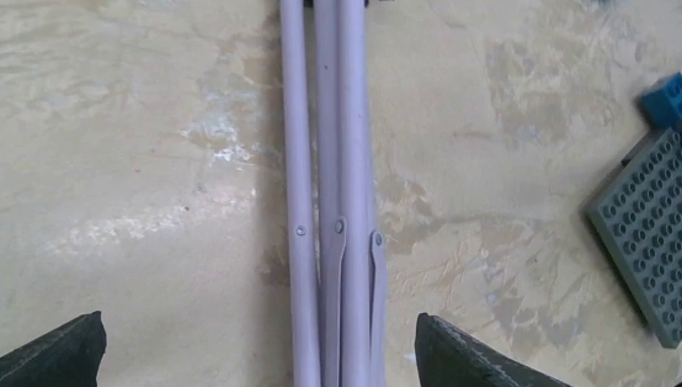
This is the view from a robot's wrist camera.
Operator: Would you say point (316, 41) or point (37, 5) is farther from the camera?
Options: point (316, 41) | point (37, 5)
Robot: point (316, 41)
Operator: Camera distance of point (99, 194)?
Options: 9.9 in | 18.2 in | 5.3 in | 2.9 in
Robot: 9.9 in
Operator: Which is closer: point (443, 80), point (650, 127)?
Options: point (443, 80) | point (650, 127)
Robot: point (443, 80)
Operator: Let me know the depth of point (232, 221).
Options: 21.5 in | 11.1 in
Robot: 11.1 in
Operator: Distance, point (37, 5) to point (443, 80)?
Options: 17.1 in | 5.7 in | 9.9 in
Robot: 9.9 in
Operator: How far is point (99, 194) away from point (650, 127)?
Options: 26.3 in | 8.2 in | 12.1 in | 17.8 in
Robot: 17.8 in
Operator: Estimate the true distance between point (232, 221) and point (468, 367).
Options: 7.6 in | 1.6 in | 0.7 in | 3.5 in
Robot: 7.6 in
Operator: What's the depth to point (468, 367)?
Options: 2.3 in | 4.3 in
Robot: 4.3 in
